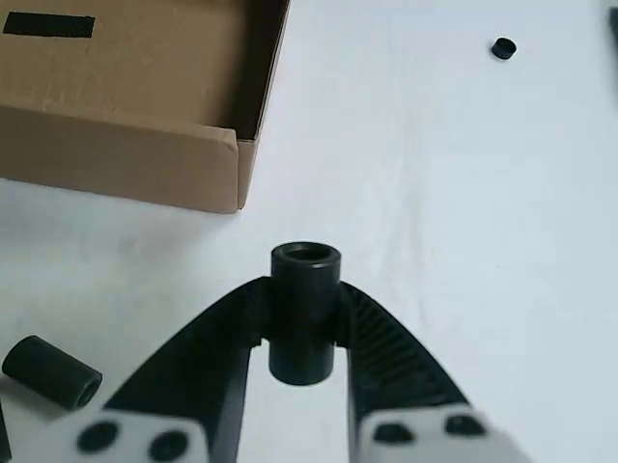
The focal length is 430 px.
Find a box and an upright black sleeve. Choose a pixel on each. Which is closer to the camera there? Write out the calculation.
Box: pixel (146, 155), depth ≈ 18.4 cm
Upright black sleeve: pixel (306, 309), depth ≈ 12.6 cm
Comparison: 12.6 < 18.4
Answer: upright black sleeve
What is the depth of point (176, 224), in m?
0.227
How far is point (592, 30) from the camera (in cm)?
36.2
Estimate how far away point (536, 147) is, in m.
0.293
